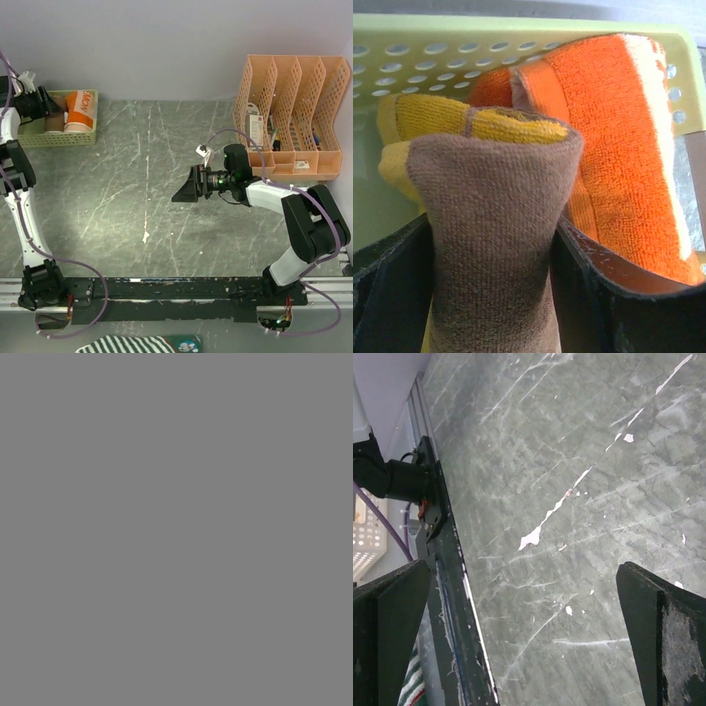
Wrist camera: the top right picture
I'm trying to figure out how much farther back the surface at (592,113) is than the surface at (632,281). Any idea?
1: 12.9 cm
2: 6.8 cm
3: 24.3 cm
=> 2: 6.8 cm
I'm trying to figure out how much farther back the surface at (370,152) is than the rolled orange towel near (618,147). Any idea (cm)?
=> 2.2 cm
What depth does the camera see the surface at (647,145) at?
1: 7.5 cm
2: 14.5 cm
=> 2: 14.5 cm
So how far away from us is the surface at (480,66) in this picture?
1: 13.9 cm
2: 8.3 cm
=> 1: 13.9 cm
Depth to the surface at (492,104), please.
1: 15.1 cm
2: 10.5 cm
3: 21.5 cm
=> 1: 15.1 cm
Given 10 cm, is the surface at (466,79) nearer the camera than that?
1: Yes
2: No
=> 2: No
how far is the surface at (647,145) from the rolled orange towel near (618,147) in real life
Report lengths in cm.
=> 1.4 cm
